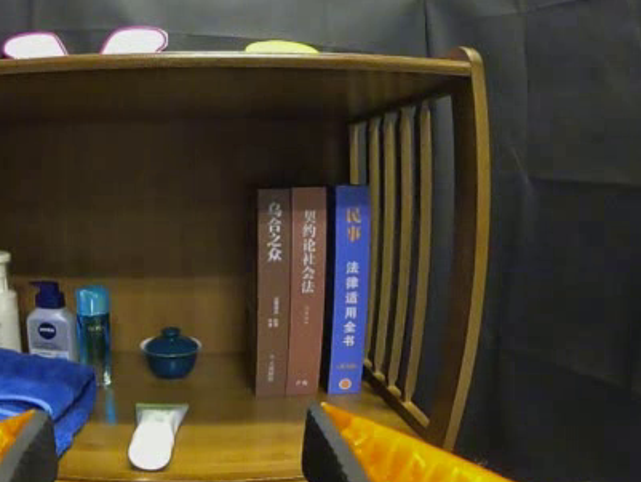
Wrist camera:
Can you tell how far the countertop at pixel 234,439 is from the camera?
roughly 46.6 cm
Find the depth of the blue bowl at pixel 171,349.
roughly 59.1 cm
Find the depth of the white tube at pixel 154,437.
roughly 39.9 cm
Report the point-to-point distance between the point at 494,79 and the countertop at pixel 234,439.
roughly 93.7 cm
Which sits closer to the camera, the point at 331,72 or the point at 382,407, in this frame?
the point at 331,72
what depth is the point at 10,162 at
roughly 61.0 cm
